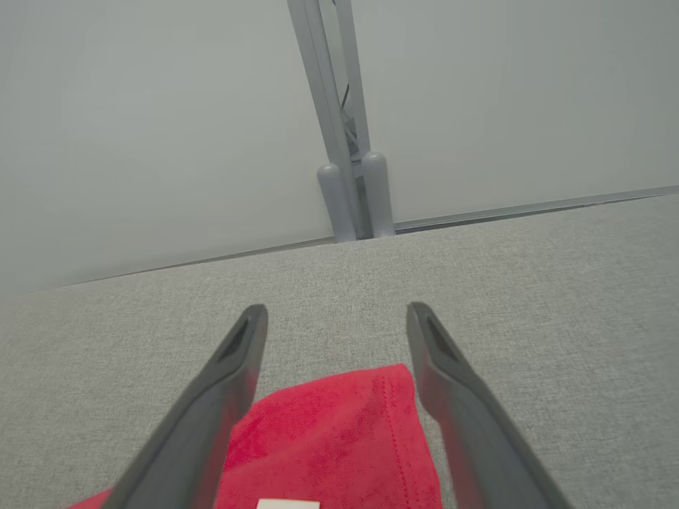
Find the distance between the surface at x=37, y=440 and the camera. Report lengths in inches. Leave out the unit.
8.4
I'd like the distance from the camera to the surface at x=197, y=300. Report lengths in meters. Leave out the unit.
0.280
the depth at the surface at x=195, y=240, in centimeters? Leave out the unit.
67.3
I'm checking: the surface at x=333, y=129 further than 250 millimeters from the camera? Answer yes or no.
yes
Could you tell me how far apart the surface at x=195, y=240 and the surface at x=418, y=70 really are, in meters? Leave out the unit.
0.489
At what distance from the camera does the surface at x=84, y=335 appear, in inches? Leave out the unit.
10.9
